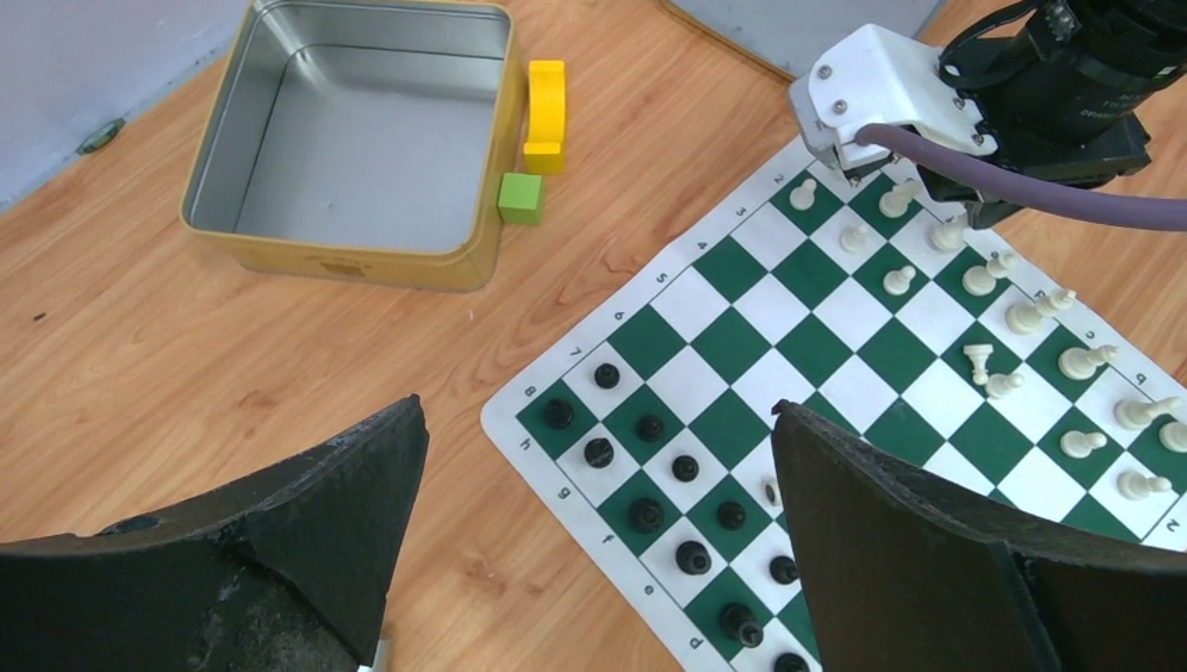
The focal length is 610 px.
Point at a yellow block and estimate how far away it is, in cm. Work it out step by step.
Location: (546, 70)
Edges: (543, 174), (547, 61)
Size in the image = sqrt((547 - 543)**2 + (174 - 61)**2) = 113 px
Actual size ~ 8.1 cm
Distance = focal length * actual size / size in the image = 610 * 8.1 / 113 = 43.7 cm
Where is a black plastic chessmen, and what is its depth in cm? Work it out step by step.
Location: (739, 623)
Edges: (723, 611), (762, 638)
Size in the image = sqrt((762 - 723)**2 + (638 - 611)**2) = 47 px
Actual size ~ 2.5 cm
Distance = focal length * actual size / size in the image = 610 * 2.5 / 47 = 32.4 cm
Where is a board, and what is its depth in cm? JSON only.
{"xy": [756, 318], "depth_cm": 38.7}
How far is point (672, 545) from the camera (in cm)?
35.0
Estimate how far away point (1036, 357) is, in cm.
37.5
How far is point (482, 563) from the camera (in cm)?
35.2
